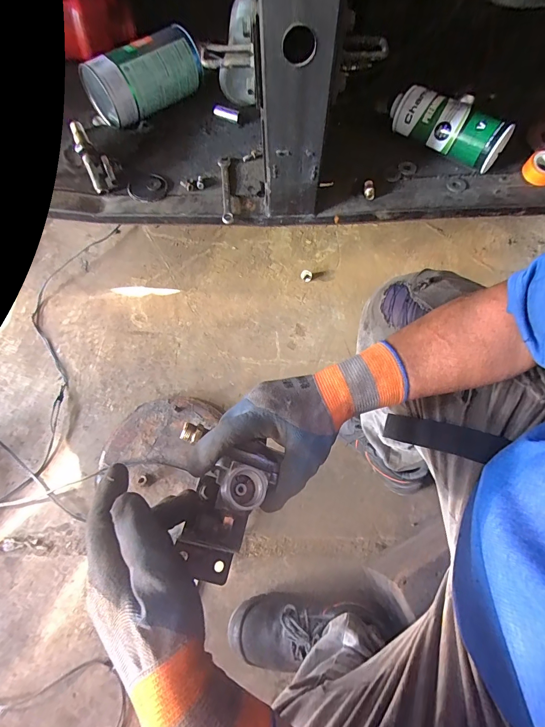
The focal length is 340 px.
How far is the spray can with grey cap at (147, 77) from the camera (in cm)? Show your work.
Endpoints: (90, 102), (200, 55)
True size ≈ 19.0 cm
Apparent size = √((200 - 90)² + (102 - 55)²) = 120 px
Distance = focal length × true size / apparent size = 340 × 19.0 / 120 = 53.8 cm
